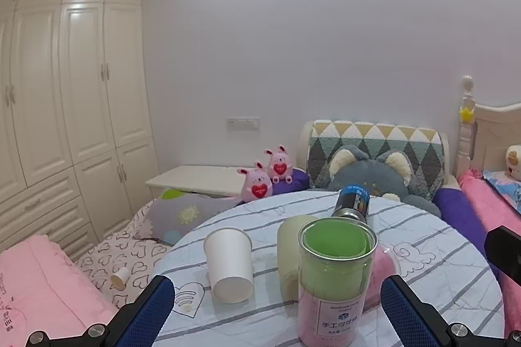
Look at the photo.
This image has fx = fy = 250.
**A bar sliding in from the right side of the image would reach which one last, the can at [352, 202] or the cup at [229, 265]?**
the cup

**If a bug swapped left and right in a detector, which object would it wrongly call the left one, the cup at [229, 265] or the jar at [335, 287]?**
the jar

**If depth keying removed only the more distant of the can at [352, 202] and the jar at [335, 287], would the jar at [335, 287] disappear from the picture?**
no

